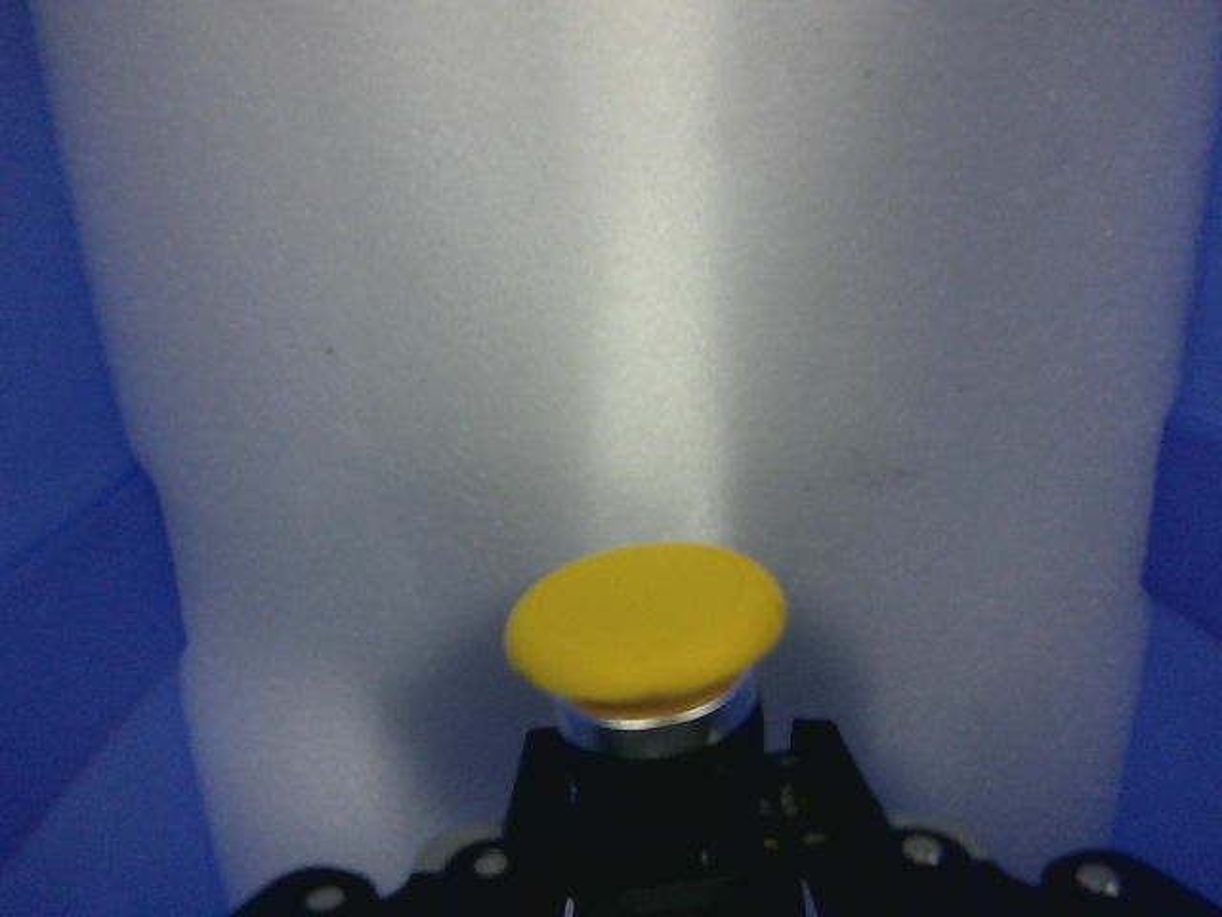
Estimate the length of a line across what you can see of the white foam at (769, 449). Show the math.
True size: about 17.1 cm
Opposite edges: (140, 449), (1154, 449)
Size in pixels = 1154 - 140 = 1014 px
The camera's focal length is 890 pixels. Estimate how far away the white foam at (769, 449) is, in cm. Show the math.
Depth = focal length * true size / size in pixels = 890 * 17.1 / 1014 = 15.0 cm
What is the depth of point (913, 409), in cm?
14.9
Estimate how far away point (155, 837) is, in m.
0.145
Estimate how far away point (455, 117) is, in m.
0.132
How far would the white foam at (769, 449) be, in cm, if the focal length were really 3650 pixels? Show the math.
Depth = focal length * true size / size in pixels = 3650 * 17.1 / 1014 = 61.6 cm
